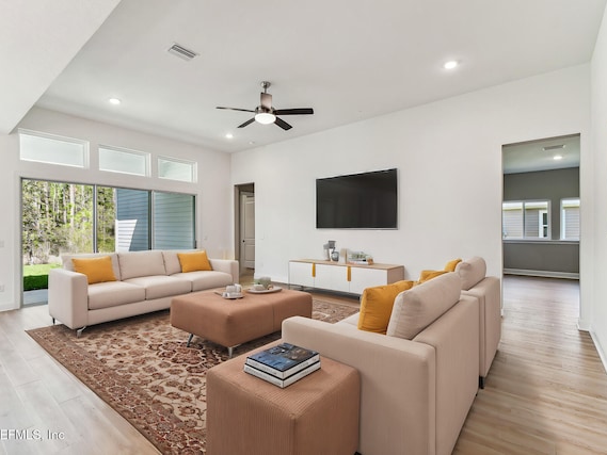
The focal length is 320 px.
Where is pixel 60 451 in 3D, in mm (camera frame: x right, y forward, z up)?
(-1261, 1583, -1160)

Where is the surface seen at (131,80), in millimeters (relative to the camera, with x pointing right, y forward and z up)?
(-2090, 3750, 1788)

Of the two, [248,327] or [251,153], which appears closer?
[248,327]

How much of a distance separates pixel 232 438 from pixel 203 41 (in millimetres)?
3236

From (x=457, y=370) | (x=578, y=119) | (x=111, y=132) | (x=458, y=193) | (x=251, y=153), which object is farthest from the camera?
(x=251, y=153)

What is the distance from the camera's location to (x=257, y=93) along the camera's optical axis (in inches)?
166

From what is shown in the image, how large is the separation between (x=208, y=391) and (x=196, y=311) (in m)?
1.62

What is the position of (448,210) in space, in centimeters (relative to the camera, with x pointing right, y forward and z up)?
(203, 455, 24)

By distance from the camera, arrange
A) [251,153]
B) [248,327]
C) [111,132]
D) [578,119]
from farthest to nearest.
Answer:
[251,153] → [111,132] → [578,119] → [248,327]

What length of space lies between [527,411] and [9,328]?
493 cm

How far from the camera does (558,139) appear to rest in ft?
12.8

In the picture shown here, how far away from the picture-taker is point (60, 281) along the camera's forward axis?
345cm

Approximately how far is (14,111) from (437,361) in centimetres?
482

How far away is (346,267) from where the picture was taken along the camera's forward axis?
5.01m

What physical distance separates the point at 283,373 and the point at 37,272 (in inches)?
205

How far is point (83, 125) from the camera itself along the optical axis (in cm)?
498

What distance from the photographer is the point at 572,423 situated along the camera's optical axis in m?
1.94

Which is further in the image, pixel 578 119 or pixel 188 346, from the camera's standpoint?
pixel 578 119

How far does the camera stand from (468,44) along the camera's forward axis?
3193 millimetres

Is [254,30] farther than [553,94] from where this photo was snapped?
No

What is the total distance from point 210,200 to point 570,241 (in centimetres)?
835

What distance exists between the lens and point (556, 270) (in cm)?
777

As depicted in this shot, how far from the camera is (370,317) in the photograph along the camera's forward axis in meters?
1.69
